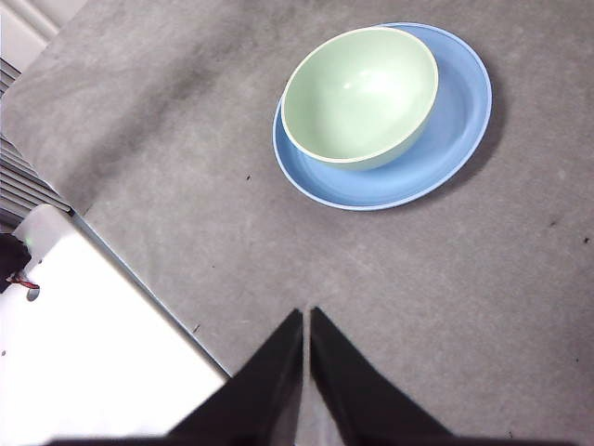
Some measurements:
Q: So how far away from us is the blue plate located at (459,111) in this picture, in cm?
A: 37.3 centimetres
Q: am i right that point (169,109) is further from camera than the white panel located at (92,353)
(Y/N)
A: Y
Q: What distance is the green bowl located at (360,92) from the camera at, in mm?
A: 411 millimetres
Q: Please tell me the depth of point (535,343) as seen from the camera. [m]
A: 0.295 metres
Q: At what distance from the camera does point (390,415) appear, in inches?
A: 2.8 inches
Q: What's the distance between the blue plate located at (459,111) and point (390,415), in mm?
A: 352 millimetres
